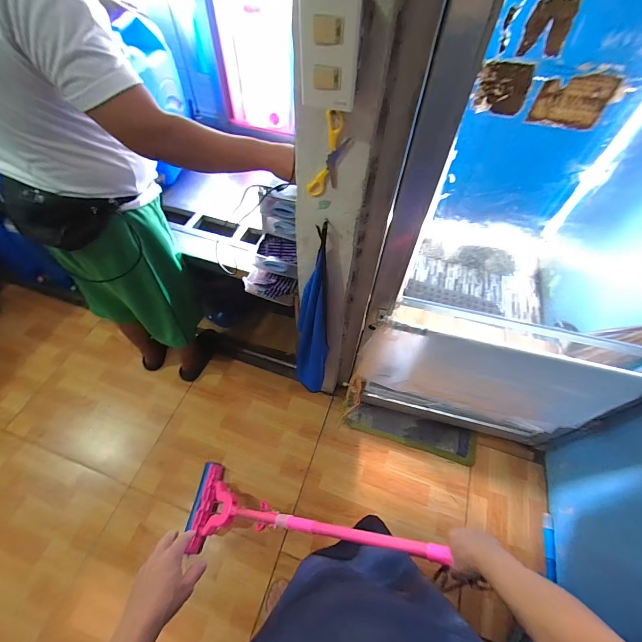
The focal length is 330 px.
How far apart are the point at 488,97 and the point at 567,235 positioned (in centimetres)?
176.9

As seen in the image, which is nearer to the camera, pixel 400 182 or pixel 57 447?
pixel 400 182

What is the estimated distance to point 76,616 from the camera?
3.442 ft

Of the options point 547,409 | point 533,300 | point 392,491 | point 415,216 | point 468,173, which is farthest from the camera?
point 533,300

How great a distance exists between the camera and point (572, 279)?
1.685 m

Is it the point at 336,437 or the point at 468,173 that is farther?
the point at 336,437

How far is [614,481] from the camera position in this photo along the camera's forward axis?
1051mm

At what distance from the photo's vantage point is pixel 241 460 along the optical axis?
134.2cm

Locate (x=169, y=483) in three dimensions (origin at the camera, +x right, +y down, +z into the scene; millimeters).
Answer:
(-593, 637, 1272)

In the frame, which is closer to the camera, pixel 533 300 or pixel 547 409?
pixel 547 409

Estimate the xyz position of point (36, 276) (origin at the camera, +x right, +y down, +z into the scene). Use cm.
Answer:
(-161.4, -25.0, 184.5)

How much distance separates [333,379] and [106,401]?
1056 millimetres

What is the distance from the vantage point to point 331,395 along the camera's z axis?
4.881 ft

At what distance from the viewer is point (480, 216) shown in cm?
59.8

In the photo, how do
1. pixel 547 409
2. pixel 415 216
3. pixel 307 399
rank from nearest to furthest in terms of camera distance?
pixel 415 216, pixel 547 409, pixel 307 399

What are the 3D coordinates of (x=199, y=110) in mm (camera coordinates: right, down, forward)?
(-536, -931, 1435)

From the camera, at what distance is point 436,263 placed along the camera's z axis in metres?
2.046

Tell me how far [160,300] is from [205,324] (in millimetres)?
673

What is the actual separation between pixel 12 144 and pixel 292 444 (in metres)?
1.245

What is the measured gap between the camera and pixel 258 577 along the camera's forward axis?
112.9cm

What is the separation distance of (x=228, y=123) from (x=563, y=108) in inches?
58.30

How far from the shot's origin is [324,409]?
1.454 meters

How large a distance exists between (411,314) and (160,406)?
1173mm
